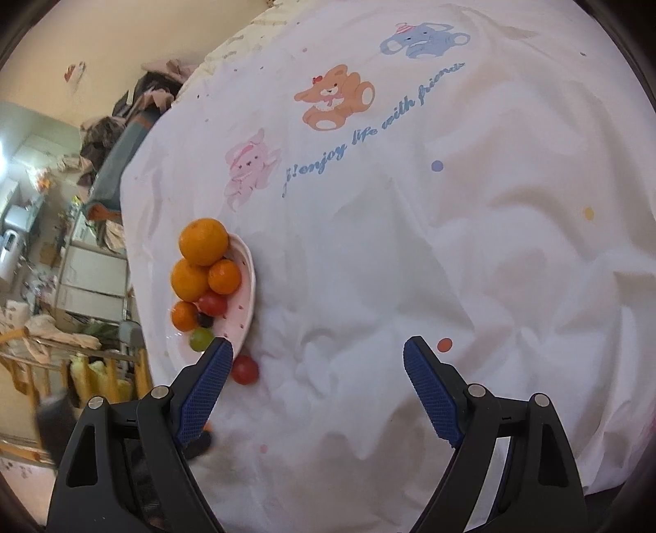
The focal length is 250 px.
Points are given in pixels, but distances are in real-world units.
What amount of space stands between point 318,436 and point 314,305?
0.114m

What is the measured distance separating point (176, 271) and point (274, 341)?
16.8 cm

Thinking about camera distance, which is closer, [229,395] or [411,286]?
[411,286]

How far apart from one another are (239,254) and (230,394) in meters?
0.168

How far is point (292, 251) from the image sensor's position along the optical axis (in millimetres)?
252

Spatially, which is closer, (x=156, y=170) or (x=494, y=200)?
(x=494, y=200)

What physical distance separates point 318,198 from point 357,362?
0.520 ft

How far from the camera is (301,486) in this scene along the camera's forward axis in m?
0.163

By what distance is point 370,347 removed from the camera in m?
0.184

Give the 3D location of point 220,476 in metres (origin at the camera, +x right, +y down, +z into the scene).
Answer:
(-0.120, 0.251, 0.218)

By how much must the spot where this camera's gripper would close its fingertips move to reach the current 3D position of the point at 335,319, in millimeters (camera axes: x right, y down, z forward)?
(13, 2, 78)

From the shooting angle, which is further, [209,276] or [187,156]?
[187,156]

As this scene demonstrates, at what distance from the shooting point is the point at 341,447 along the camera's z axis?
6.08 inches

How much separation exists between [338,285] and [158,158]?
2.033ft

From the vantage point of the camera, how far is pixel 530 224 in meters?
0.130

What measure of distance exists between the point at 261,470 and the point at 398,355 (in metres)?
0.190

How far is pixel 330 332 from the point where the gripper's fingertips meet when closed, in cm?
8.0

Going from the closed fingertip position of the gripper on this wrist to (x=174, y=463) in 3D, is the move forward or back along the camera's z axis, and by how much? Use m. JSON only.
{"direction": "back", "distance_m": 0.087}

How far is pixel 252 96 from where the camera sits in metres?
0.399

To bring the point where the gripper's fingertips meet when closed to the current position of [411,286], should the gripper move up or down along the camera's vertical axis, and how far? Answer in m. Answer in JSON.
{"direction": "up", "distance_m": 0.027}

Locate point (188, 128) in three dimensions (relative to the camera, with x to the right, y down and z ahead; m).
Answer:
(-0.336, -0.374, 0.515)

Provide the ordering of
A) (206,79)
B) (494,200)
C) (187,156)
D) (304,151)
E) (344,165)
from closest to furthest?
1. (494,200)
2. (344,165)
3. (304,151)
4. (187,156)
5. (206,79)

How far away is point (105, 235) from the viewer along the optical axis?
0.699m

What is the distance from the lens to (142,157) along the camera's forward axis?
503mm

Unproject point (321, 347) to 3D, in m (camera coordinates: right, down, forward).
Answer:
(0.003, 0.064, 0.211)

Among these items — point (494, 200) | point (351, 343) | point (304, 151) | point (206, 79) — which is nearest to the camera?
point (494, 200)

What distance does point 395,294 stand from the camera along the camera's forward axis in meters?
0.182
